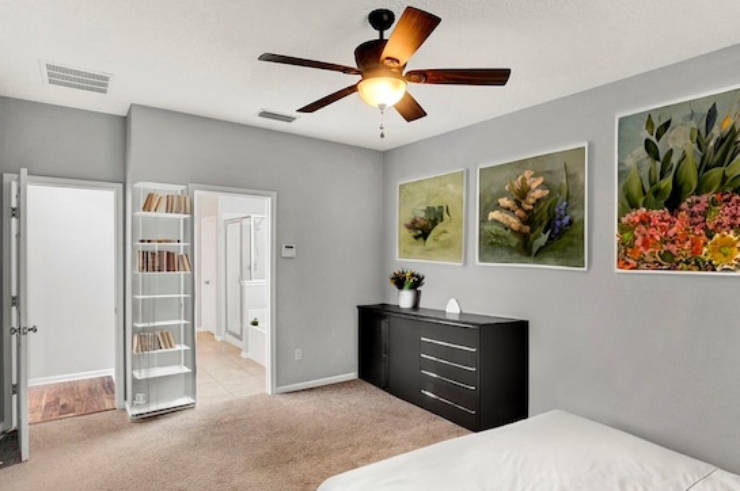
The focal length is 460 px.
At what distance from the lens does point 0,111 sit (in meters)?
3.66

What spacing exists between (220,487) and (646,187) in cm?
344

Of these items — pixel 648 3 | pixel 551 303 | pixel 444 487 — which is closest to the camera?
pixel 444 487

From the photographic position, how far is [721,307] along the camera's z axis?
283 centimetres

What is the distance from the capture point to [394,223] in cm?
547

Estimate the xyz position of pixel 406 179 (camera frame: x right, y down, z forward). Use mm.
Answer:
(417, -756, 5316)

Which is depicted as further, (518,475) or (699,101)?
(699,101)

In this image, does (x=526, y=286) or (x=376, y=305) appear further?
(x=376, y=305)

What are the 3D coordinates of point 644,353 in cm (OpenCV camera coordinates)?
(187, 74, 316)

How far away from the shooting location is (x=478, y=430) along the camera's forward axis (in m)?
3.68

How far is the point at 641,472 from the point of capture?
2.08 meters

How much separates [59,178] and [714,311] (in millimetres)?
5030

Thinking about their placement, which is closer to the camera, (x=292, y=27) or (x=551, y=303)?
(x=292, y=27)

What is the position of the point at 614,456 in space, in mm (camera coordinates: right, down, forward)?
(1190, 1032, 2229)

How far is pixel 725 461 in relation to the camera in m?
2.76

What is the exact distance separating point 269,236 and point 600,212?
3052mm

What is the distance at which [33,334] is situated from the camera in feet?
16.1

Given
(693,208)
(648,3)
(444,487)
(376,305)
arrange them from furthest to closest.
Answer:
(376,305) > (693,208) > (648,3) > (444,487)

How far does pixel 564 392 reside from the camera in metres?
3.64

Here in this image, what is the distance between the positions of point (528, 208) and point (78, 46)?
351cm

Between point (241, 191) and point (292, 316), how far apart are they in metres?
1.42

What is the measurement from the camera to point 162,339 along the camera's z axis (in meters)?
3.97

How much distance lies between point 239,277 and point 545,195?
16.7 feet
